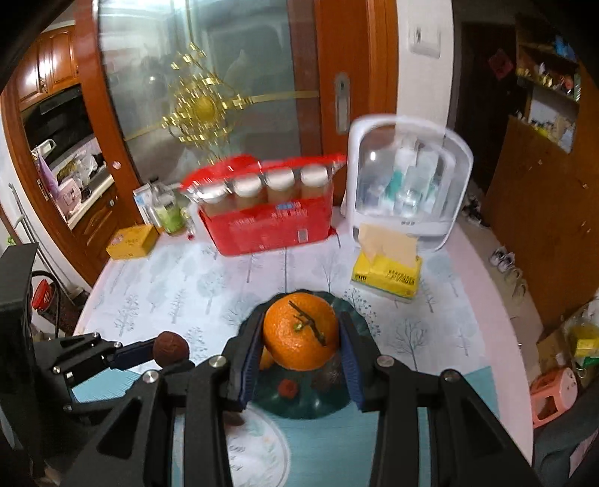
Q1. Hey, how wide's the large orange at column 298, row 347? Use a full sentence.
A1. Measured across, the large orange at column 298, row 347 comes to 3.7cm.

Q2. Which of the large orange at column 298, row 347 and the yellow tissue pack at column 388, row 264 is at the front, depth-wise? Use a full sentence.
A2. The nearer to the camera, of the large orange at column 298, row 347 and the yellow tissue pack at column 388, row 264, is the large orange.

